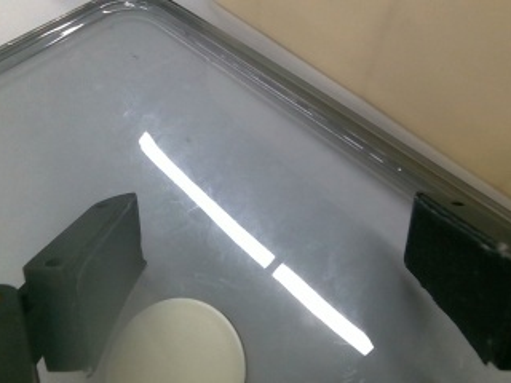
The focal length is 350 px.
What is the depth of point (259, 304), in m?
0.100
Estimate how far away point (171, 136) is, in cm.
13.1
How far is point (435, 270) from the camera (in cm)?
7.8
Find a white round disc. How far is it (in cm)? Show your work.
Location: (179, 347)
Endpoints: (120, 340), (238, 340)
Apparent size = 238 - 120 = 118 px
True size ≈ 3.2 cm
Depth = focal length * true size / apparent size = 350 * 3.2 / 118 = 9.5 cm
